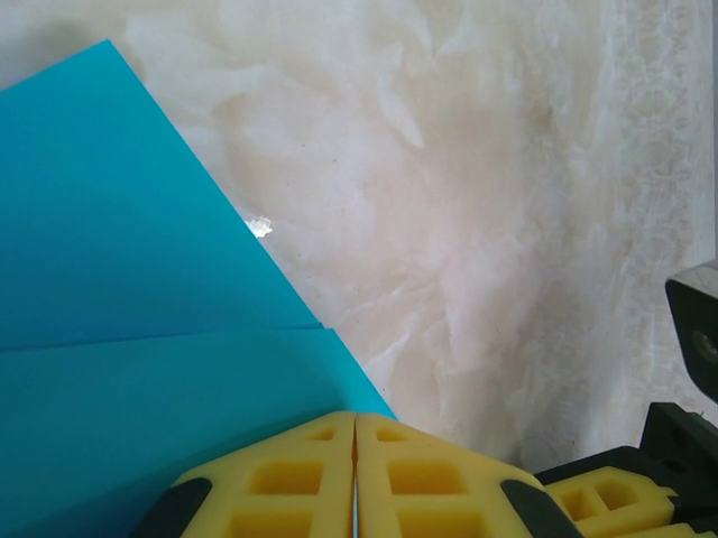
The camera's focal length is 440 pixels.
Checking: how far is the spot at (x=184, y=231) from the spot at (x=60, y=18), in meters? That's roughly 0.034 meters.
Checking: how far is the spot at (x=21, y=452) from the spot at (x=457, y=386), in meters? That's roughly 0.105 meters.
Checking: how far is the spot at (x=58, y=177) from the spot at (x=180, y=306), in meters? That's roughly 0.025 meters.
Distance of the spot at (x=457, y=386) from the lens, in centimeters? 13.1 centimeters or so.
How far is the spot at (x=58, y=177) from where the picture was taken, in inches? 2.4 inches.
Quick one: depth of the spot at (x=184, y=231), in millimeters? About 73 millimeters from the camera.
